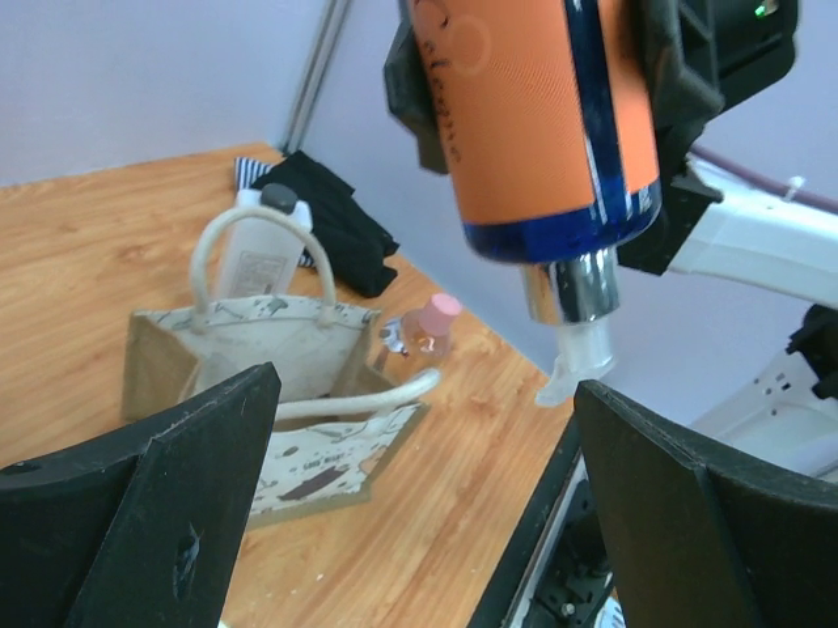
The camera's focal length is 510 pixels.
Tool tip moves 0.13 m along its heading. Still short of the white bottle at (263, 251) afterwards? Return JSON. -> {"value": true}
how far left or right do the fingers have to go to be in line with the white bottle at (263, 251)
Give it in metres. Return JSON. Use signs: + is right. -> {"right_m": -0.178}
